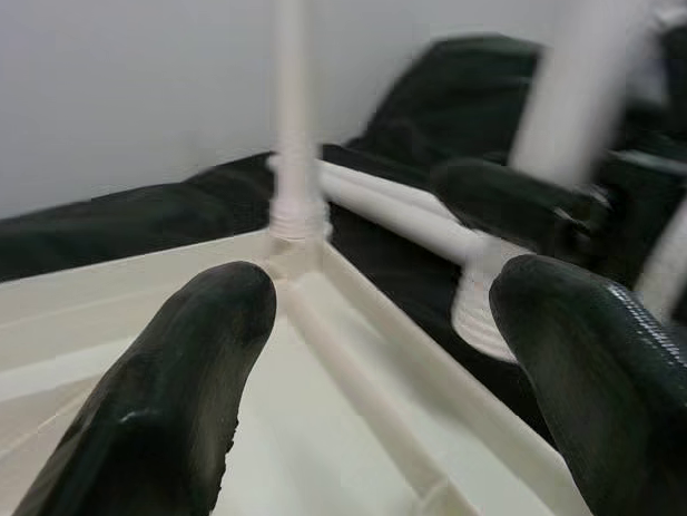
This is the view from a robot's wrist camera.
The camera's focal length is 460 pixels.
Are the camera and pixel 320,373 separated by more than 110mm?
Yes
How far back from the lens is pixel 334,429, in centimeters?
About 22.8cm from the camera.
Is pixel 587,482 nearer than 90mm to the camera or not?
Yes
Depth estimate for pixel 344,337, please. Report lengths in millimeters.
286mm.
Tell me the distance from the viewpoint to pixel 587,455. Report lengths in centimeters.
Roughly 7.0cm.
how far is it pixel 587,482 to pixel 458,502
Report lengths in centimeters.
About 14.2cm.
